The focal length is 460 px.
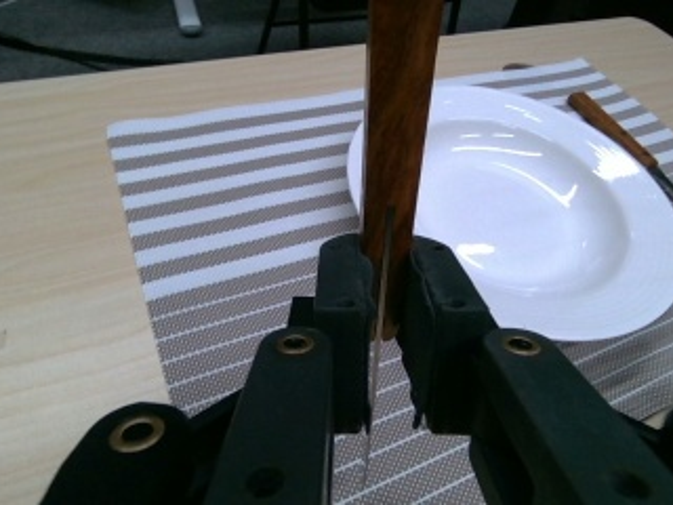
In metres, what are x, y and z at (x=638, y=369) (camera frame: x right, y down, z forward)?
(0.169, 0.066, 0.251)

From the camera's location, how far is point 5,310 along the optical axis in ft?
0.76

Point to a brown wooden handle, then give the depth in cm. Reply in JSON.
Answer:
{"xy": [402, 116], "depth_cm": 7.7}

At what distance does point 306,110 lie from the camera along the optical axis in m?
0.36

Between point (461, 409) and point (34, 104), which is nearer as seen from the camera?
point (461, 409)

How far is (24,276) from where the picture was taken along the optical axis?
245 mm

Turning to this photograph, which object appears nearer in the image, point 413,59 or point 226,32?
point 413,59

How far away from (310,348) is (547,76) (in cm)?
45.4

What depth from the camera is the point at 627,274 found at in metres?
0.26

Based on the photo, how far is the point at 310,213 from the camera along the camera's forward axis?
11.56 inches

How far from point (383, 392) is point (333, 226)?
0.358 feet

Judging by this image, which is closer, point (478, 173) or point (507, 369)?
point (507, 369)

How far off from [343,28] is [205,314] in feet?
5.41

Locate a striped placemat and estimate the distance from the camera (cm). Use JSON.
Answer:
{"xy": [215, 221], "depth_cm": 28.1}

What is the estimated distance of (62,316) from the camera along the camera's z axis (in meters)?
0.23

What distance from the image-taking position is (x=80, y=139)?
1.022 ft

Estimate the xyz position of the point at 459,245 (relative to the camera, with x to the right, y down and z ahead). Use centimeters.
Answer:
(7.6, -0.5, 28.2)

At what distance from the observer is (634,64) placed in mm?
469

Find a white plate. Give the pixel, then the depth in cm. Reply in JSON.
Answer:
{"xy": [549, 211], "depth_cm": 30.8}

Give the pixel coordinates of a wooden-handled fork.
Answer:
(657, 175)

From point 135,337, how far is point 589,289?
247 mm
